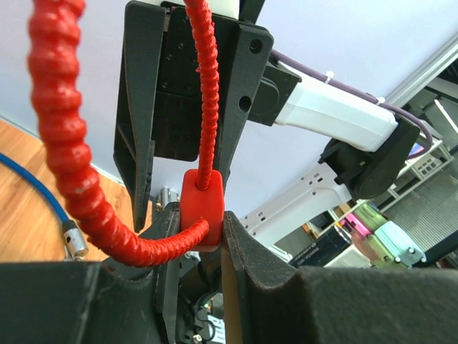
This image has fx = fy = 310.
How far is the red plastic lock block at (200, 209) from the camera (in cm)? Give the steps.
Actual size ≈ 1.8 cm
Edges: (179, 209), (223, 211)
Size in pixels = √((223 − 179)² + (211 − 209)²) = 44 px
Depth = focal length × actual size / size in pixels = 310 × 1.8 / 44 = 12.7 cm
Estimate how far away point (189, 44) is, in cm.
18.1
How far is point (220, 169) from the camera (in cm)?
17.2
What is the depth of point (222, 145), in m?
0.175
